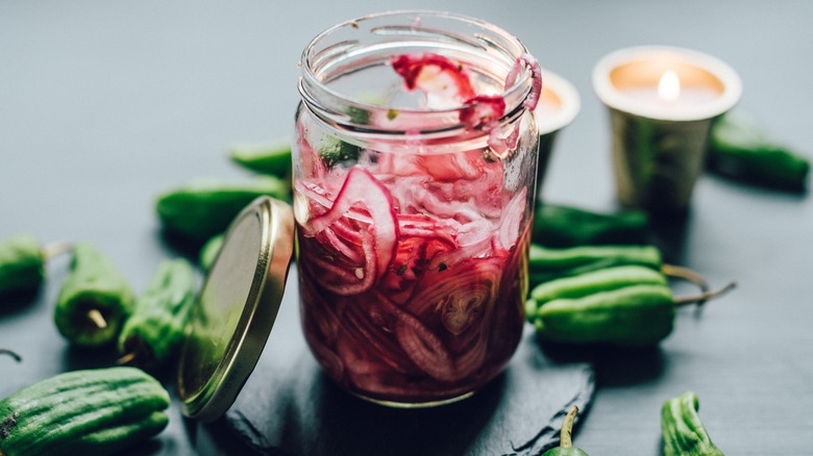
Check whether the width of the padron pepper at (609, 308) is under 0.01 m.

no

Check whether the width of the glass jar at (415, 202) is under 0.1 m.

yes

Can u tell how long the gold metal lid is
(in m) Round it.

around 0.07 m

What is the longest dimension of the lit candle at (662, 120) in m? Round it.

around 0.07 m

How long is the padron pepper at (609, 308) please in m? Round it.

around 0.07 m

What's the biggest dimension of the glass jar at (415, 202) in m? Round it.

around 0.12 m

